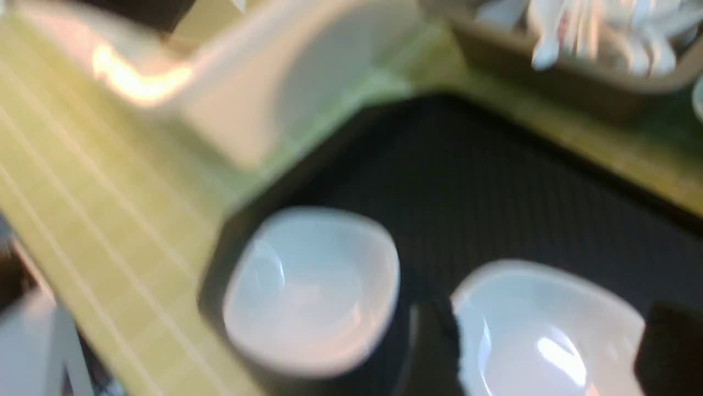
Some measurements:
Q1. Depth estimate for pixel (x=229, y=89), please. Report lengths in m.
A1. about 0.420m

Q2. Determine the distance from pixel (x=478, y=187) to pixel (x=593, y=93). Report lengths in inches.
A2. about 4.5in

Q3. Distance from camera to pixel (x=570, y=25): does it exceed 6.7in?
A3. yes

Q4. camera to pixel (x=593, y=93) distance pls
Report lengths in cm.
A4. about 38.9cm

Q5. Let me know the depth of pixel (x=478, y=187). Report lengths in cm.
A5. about 40.1cm

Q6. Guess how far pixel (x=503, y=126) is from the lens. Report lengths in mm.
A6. about 424mm

